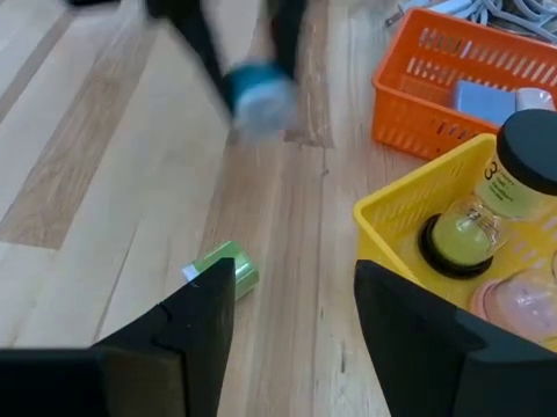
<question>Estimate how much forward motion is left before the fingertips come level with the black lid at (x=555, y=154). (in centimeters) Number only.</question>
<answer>6.4</answer>
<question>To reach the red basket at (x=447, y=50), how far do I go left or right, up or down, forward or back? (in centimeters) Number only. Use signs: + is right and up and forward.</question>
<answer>+14.3, +7.2, +24.3</answer>
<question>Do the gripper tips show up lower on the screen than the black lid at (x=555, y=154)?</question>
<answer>yes</answer>
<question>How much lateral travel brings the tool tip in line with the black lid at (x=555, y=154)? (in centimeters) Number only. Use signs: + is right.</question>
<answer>+11.6</answer>
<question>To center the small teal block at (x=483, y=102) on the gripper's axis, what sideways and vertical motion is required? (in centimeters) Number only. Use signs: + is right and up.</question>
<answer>+15.7, +3.4</answer>
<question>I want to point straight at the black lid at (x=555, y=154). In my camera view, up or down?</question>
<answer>up</answer>
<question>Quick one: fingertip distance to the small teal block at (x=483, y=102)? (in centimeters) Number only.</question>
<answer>25.7</answer>
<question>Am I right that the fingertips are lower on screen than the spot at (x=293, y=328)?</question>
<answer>no</answer>
